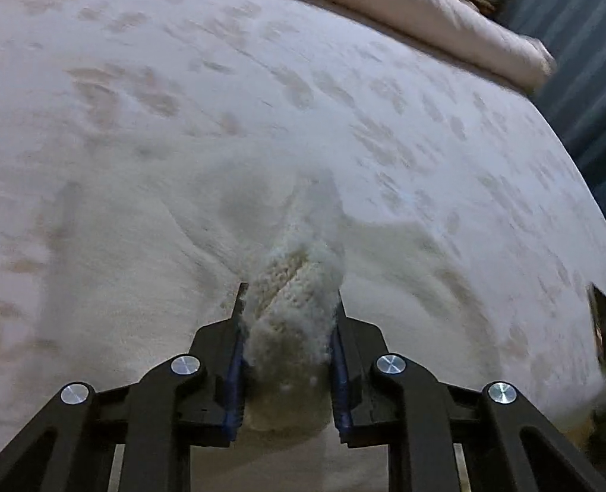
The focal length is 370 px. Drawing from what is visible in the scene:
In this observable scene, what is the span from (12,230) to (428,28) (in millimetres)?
993

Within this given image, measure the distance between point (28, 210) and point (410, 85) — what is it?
0.65 meters

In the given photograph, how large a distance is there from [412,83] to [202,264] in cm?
57.5

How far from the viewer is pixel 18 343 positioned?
0.18 m

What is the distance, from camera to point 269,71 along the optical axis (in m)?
0.47

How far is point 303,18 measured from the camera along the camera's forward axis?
0.62 metres

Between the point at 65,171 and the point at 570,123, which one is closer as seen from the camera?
the point at 65,171

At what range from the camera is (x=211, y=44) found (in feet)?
1.47

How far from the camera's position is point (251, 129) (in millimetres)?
383

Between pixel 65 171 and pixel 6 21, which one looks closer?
pixel 65 171

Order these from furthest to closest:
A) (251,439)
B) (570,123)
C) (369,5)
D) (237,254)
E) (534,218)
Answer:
(570,123), (369,5), (534,218), (237,254), (251,439)

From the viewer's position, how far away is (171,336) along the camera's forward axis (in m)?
0.23

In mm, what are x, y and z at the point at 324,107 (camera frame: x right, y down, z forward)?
(30, -184, 465)

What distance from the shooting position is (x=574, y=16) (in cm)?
110.5

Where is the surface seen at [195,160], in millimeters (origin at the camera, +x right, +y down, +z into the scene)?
(-99, -78, 321)

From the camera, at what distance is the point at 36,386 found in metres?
0.18

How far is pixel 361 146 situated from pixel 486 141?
363 mm

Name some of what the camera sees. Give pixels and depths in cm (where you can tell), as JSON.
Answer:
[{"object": "bed cover", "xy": [111, 72], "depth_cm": 34.6}, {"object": "garment", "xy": [290, 286]}]
